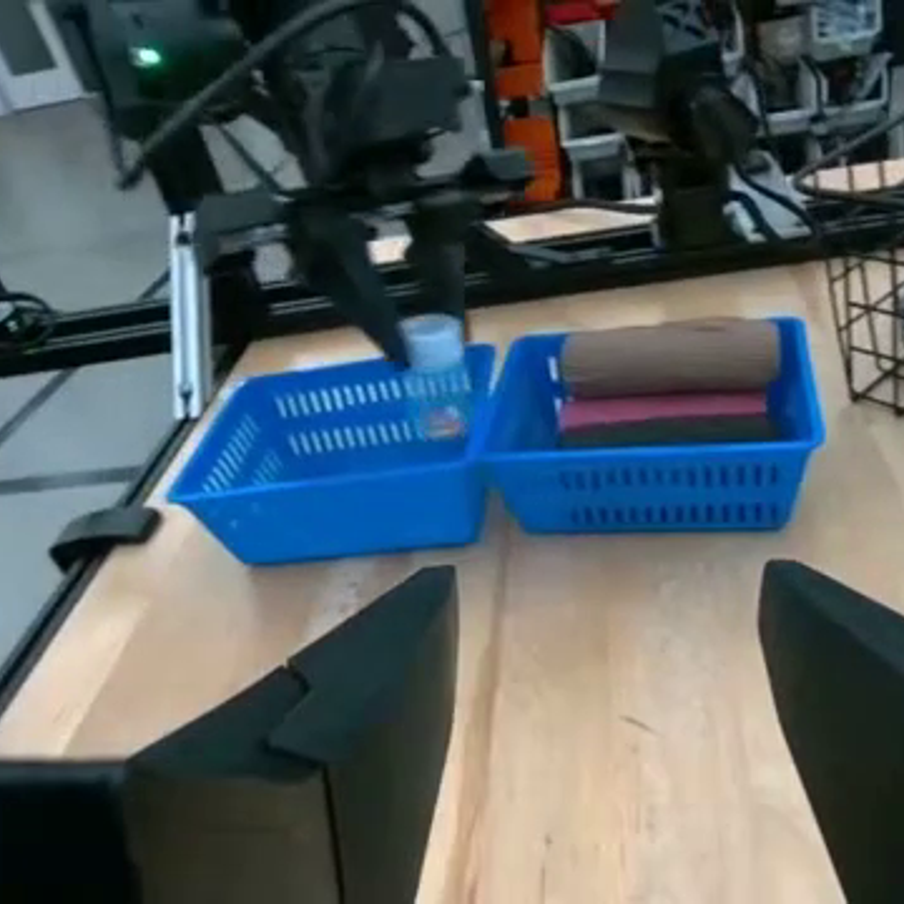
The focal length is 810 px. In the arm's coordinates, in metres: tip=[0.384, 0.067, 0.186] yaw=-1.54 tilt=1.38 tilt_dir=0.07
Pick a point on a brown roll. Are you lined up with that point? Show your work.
Brown roll: pixel (689, 355)
Spot straight below the gripper: below the image
Gap right in the image ≈ 0.047 m
Gap up in the image ≈ 0.278 m
Image right, in the arm's axes = (cos(yaw), sin(yaw)) = (cos(-1.54), sin(-1.54)) = (0.031, -1.000)
Image up, in the arm's axes = (-sin(yaw), cos(yaw)) = (1.000, 0.031)
Move = gap right × image right + gap up × image up = 0.047 × (0.031, -1.000) + 0.278 × (1.000, 0.031) = (0.279, -0.038) m
Target = tip + move = (0.384, 0.067) + (0.279, -0.038) = (0.663, 0.029) m
Length of the move = √(0.279² + (-0.038)²) = 0.282 m
Lined up (within 0.02 m)? 0.282 ≥ 0.02, so no
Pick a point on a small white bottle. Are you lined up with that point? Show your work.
Small white bottle: pixel (433, 330)
Spot straight below the gripper: below the image
Gap right in the image ≈ -0.078 m
Gap up in the image ≈ 0.302 m
Image right, in the arm's axes = (cos(yaw), sin(yaw)) = (cos(-1.54), sin(-1.54)) = (0.031, -1.000)
Image up, in the arm's axes = (-sin(yaw), cos(yaw)) = (1.000, 0.031)
Move = gap right × image right + gap up × image up = -0.078 × (0.031, -1.000) + 0.302 × (1.000, 0.031) = (0.300, 0.087) m
Target = tip + move = (0.384, 0.067) + (0.300, 0.087) = (0.684, 0.154) m
Length of the move = √(0.300² + 0.087²) = 0.312 m
Lined up (within 0.02 m)? 0.312 ≥ 0.02, so no
